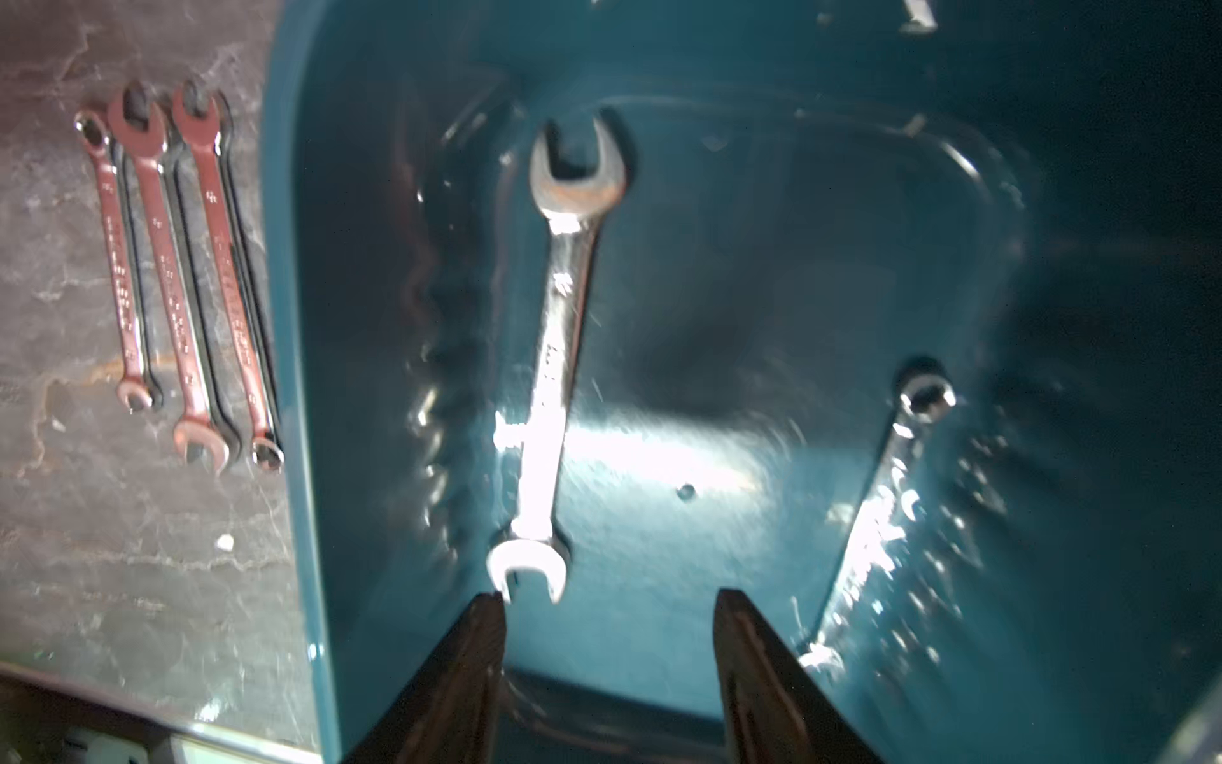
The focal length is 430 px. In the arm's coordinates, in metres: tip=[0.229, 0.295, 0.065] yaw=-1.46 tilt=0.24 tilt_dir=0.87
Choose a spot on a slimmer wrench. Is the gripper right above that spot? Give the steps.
Slimmer wrench: pixel (886, 502)
Going straight down, the gripper lands at: (632, 488)
Offset right in the image ≈ 0.080 m
Offset up in the image ≈ 0.004 m
Image right, in the arm's axes = (cos(yaw), sin(yaw)) = (cos(-1.46), sin(-1.46)) = (0.111, -0.994)
Image up, in the arm's axes = (-sin(yaw), cos(yaw)) = (0.994, 0.111)
Move = offset right × image right + offset up × image up = 0.080 × (0.111, -0.994) + 0.004 × (0.994, 0.111) = (0.013, -0.079) m
Goal = tip + move = (0.229, 0.295) + (0.013, -0.079) = (0.242, 0.216) m
Distance to move = √(0.013² + (-0.079)²) = 0.080 m
Lined up (within 0.02 m)? 0.080 ≥ 0.02, so no
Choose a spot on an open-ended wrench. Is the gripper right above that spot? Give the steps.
Open-ended wrench: pixel (557, 343)
Going straight down, the gripper lands at: (632, 488)
Offset right in the image ≈ -0.024 m
Offset up in the image ≈ 0.047 m
Image right, in the arm's axes = (cos(yaw), sin(yaw)) = (cos(-1.46), sin(-1.46)) = (0.111, -0.994)
Image up, in the arm's axes = (-sin(yaw), cos(yaw)) = (0.994, 0.111)
Move = offset right × image right + offset up × image up = -0.024 × (0.111, -0.994) + 0.047 × (0.994, 0.111) = (0.044, 0.029) m
Goal = tip + move = (0.229, 0.295) + (0.044, 0.029) = (0.273, 0.324) m
Distance to move = √(0.044² + 0.029²) = 0.053 m
Lined up (within 0.02 m)? 0.053 ≥ 0.02, so no
